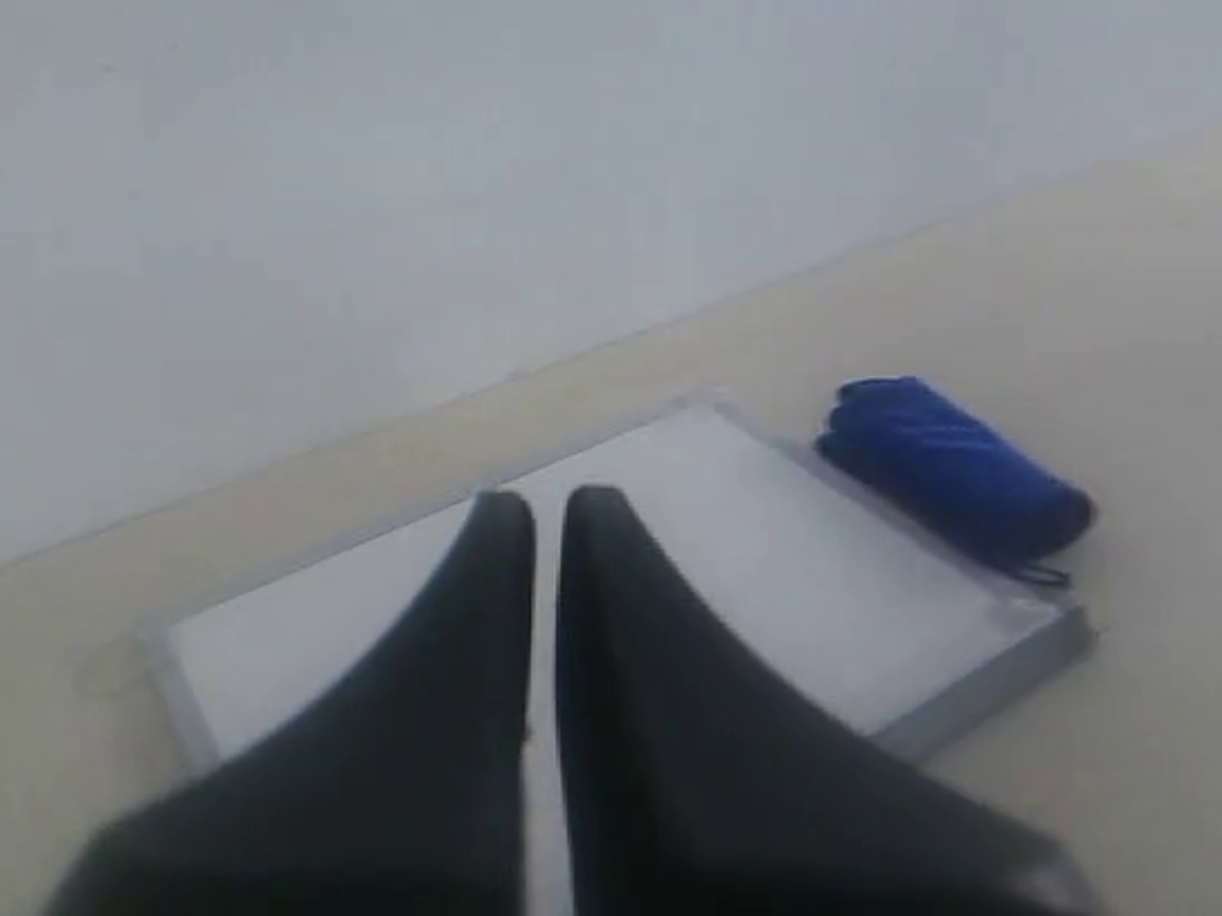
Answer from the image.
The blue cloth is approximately 7.0 cm in width.
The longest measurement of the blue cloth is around 16.1 cm.
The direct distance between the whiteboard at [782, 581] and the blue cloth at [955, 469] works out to 12.3 cm.
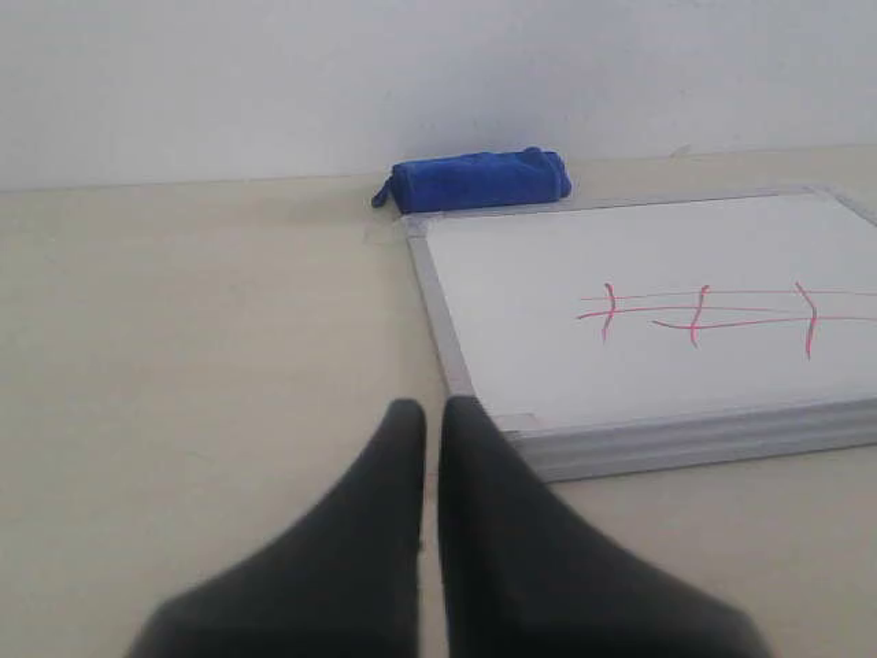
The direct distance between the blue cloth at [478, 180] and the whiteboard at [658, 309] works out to 20.1 cm.
